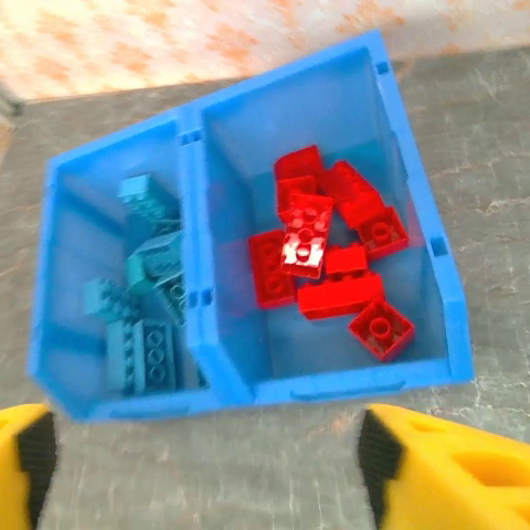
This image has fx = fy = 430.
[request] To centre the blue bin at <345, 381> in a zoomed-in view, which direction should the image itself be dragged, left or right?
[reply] left
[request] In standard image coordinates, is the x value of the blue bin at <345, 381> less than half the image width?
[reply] no
